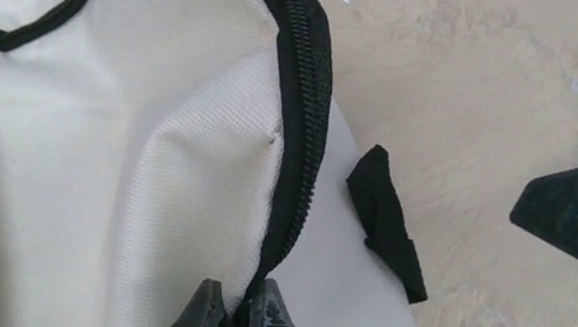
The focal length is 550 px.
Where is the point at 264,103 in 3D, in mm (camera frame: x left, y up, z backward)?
(7, 16, -147)

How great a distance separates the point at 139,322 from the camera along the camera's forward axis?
15.4 cm

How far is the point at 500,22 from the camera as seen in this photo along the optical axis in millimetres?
381

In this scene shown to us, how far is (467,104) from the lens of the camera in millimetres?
345

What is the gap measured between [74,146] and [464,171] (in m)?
0.216

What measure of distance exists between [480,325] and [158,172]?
212 millimetres

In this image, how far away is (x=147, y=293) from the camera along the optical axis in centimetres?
15.5

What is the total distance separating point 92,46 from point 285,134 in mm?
134

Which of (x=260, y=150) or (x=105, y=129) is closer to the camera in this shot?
(x=260, y=150)

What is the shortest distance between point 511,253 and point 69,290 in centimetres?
23.8

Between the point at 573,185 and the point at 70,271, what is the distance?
19.0cm

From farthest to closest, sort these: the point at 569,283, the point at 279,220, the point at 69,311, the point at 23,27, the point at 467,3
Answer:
the point at 467,3
the point at 569,283
the point at 23,27
the point at 69,311
the point at 279,220

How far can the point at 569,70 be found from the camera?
0.383 metres

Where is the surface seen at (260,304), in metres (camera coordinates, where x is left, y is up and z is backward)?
(0.006, -0.031, -0.119)

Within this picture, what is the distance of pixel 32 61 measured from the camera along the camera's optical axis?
0.245 m

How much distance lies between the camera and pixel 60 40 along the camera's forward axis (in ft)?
0.799

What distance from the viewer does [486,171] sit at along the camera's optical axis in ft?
1.084

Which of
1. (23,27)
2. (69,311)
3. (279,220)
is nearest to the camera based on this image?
(279,220)

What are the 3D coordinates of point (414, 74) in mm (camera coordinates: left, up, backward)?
(-76, 54, -342)

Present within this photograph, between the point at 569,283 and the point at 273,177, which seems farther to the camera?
the point at 569,283

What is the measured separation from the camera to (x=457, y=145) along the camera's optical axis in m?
0.331

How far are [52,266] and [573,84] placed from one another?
1.129 feet

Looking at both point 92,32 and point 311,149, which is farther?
point 92,32
